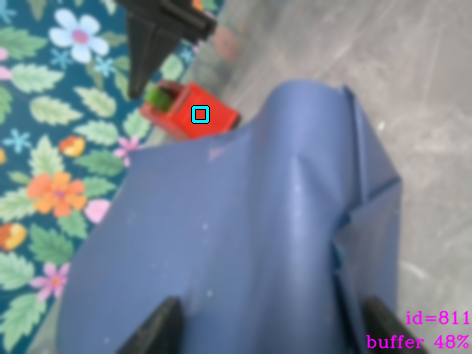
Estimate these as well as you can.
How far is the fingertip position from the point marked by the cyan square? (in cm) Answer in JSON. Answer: {"result_cm": 22.6}
